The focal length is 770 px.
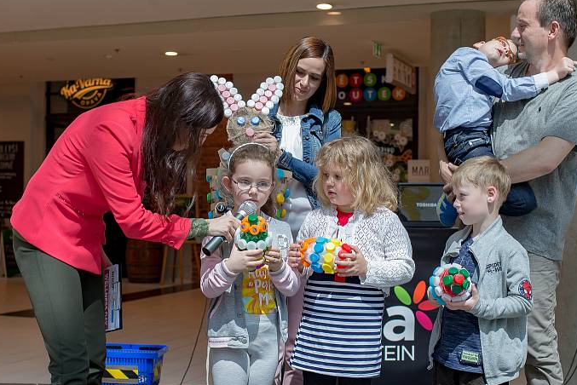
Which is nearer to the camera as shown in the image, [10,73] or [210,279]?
[210,279]

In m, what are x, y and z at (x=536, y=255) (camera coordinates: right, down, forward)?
(0.82, 0.21, 2.53)

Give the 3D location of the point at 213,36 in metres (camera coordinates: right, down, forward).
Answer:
(-0.78, -1.64, 8.06)

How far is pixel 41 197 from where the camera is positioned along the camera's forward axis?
2329 millimetres

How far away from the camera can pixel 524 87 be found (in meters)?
2.45

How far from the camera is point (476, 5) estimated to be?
6.98m

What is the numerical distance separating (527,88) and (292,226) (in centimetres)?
92

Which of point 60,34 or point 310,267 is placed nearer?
point 310,267

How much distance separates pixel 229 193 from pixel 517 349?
41.3 inches

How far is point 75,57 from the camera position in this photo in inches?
369

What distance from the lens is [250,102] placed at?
8.77 feet

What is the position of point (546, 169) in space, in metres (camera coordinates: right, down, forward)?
(0.82, -0.07, 2.43)

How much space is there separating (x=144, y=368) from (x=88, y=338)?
1306mm

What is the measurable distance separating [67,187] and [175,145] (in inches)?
13.6

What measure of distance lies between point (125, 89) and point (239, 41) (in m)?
3.73

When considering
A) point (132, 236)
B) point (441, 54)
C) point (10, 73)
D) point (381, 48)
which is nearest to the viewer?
point (132, 236)

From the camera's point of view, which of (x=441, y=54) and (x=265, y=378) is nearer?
(x=265, y=378)

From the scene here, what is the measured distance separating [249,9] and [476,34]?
2.14 metres

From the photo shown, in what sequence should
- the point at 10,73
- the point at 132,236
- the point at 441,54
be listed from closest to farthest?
the point at 132,236
the point at 441,54
the point at 10,73

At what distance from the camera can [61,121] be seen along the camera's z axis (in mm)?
11930

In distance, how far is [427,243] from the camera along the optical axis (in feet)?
13.1

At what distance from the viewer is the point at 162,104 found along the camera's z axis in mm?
2315

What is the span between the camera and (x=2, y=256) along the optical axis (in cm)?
1129
